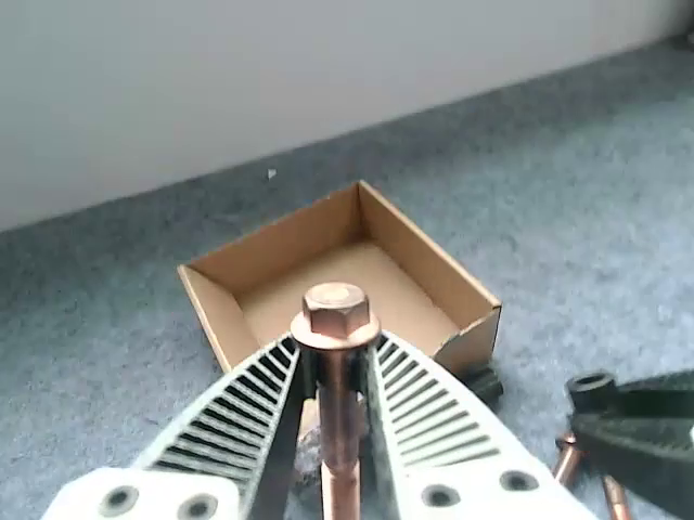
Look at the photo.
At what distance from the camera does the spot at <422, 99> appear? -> Estimated at 512 millimeters.
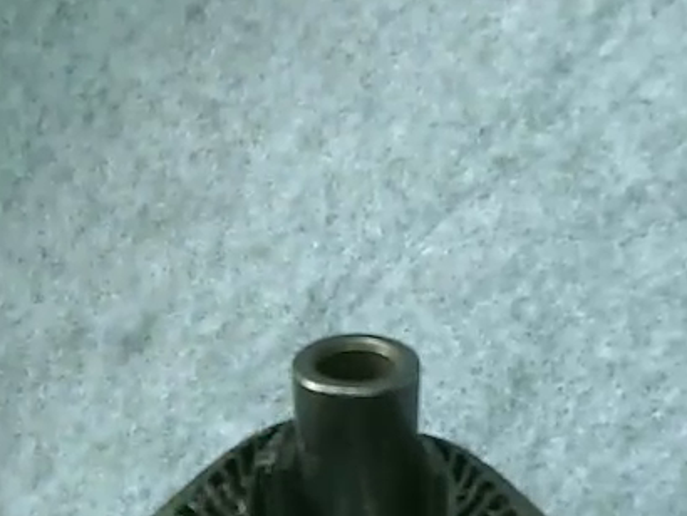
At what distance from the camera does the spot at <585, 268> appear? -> Estimated at 151 millimeters.
